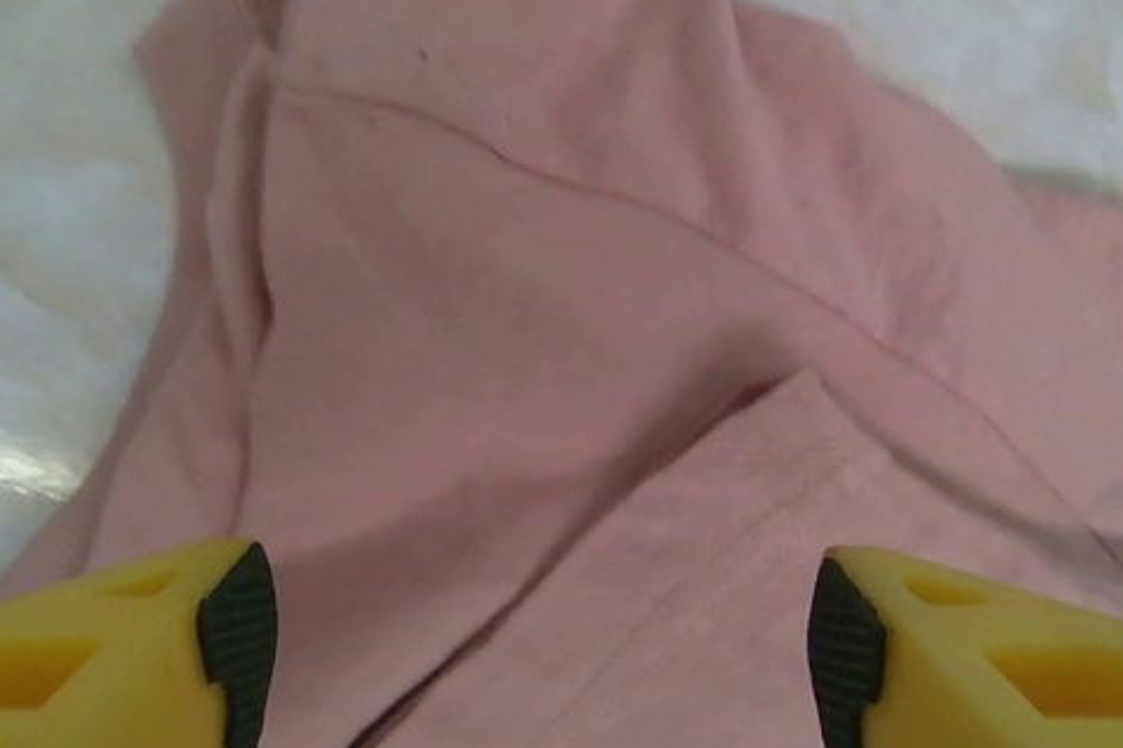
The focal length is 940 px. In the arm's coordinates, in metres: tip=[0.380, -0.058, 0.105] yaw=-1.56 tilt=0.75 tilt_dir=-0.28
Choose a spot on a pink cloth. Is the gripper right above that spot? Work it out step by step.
Pink cloth: pixel (589, 305)
Spot straight below the gripper: (419, 541)
Gap right in the image ≈ 0.034 m
Gap up in the image ≈ 0.047 m
Image right, in the arm's axes = (cos(yaw), sin(yaw)) = (cos(-1.56), sin(-1.56)) = (0.011, -1.000)
Image up, in the arm's axes = (-sin(yaw), cos(yaw)) = (1.000, 0.011)
Move = gap right · image right + gap up · image up = 0.034 · (0.011, -1.000) + 0.047 · (1.000, 0.011) = (0.047, -0.033) m
Target = tip + move = (0.380, -0.058) + (0.047, -0.033) = (0.427, -0.091) m
Distance to move = √(0.047² + (-0.033)²) = 0.057 m
Lined up (within 0.02 m)? 0.057 ≥ 0.02, so no
